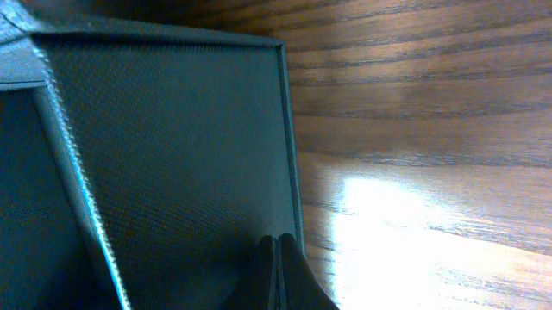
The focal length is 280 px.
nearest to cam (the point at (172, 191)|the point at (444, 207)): the point at (172, 191)
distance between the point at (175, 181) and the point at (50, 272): 0.213 metres
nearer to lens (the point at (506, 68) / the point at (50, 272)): the point at (506, 68)
